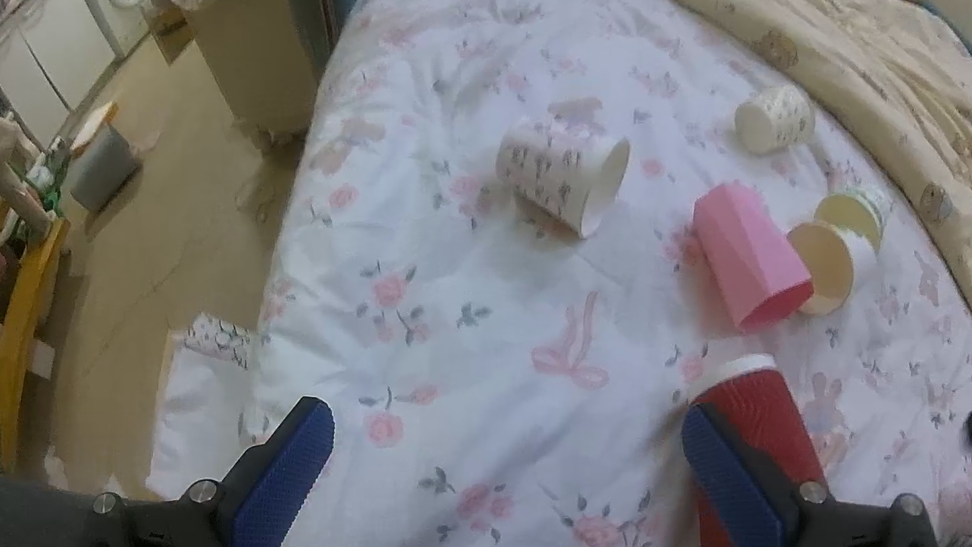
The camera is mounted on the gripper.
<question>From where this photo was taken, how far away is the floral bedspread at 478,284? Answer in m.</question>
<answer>About 0.261m.</answer>
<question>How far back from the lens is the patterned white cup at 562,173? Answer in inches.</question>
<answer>About 9.6in.</answer>
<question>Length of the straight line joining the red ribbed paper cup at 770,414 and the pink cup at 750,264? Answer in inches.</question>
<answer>About 3.9in.</answer>
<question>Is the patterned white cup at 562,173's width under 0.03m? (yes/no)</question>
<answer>No.</answer>
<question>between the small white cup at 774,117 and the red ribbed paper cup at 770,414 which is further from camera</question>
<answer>The small white cup.</answer>
